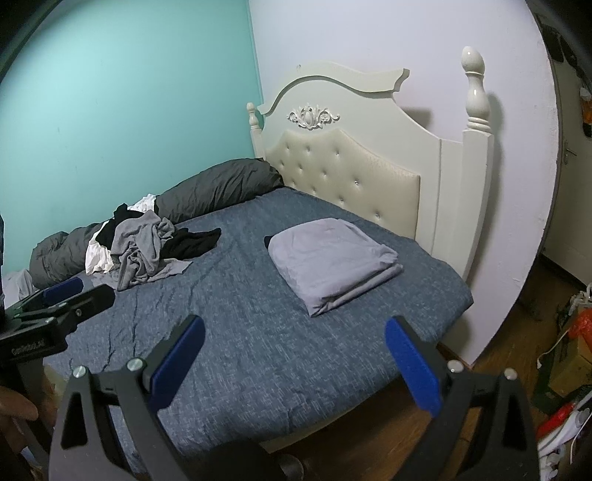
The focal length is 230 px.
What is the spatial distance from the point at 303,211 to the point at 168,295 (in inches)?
24.89

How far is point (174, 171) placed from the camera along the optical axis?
4.185 feet

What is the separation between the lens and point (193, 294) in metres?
0.66

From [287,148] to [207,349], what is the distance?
38.59 inches

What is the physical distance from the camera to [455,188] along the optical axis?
0.45 meters

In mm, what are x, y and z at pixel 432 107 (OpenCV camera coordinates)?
(387, -423, 459)

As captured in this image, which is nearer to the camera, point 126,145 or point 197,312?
point 197,312

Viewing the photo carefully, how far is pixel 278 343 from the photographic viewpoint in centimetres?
45.6

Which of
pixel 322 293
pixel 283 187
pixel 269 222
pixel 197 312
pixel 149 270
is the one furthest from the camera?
pixel 283 187

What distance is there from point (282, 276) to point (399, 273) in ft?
1.02

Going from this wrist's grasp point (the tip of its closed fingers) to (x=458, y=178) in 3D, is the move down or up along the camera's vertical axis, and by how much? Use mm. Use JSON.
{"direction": "up", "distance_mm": 227}

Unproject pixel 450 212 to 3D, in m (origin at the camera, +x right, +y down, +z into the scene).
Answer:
(0.407, -0.117, 0.497)

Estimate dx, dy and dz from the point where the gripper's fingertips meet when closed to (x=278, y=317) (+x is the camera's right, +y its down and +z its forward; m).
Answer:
(-0.040, 0.104, 0.389)

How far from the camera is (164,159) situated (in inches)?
47.39

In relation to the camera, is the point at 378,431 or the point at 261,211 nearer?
the point at 378,431

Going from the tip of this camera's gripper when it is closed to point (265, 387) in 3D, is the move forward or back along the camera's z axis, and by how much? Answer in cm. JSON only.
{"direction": "forward", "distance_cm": 24.0}

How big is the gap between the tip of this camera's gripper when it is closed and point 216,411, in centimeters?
34.9

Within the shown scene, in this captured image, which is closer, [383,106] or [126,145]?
[383,106]

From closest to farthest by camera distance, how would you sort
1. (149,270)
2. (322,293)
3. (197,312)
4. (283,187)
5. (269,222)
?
(322,293), (197,312), (149,270), (269,222), (283,187)

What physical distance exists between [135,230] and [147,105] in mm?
836

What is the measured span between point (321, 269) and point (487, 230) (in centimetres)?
48.7

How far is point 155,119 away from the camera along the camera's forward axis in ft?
3.42

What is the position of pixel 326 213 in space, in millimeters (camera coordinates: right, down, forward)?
(124, -171, 895)

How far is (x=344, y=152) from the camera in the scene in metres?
0.75

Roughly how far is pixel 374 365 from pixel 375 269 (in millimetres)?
222

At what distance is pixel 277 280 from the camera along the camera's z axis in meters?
0.64

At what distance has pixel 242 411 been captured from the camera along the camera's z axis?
0.33 m
